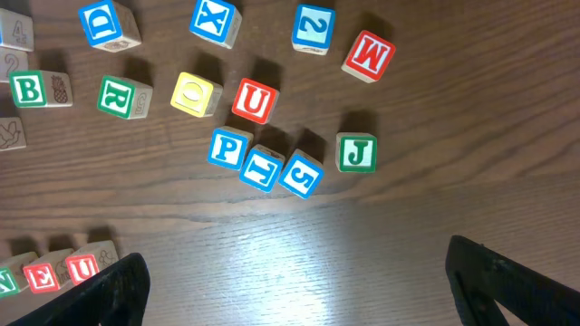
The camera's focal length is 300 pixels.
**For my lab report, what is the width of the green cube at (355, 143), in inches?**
1.3

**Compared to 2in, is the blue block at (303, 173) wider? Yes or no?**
no

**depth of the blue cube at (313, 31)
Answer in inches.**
9.0

